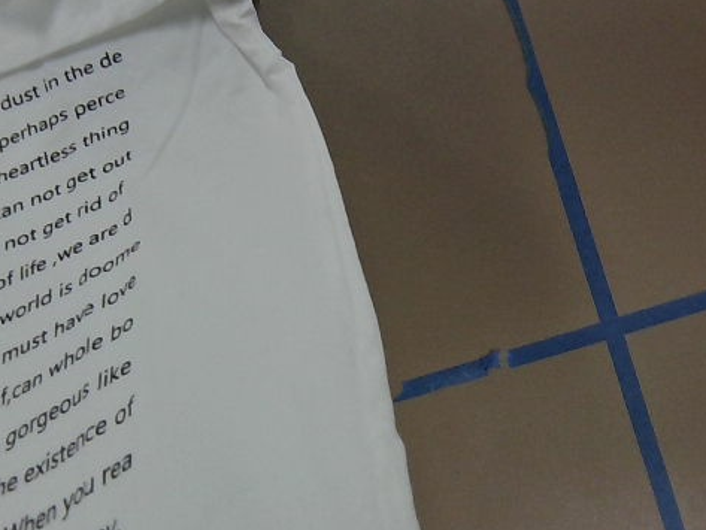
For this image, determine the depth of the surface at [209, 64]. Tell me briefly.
389 millimeters from the camera.
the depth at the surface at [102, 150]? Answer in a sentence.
Its depth is about 391 millimeters.
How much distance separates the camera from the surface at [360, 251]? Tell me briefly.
Close to 383 millimeters.
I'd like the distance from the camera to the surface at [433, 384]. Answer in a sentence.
The camera is 378 millimeters from the surface at [433, 384].
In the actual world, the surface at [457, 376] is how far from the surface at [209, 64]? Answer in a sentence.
I'd say 222 millimeters.
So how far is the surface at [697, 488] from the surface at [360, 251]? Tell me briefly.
Somewhere around 218 millimeters.
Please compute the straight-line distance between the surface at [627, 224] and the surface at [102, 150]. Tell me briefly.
About 295 millimeters, straight-line.
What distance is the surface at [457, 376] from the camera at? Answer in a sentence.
It's roughly 378 millimeters from the lens.
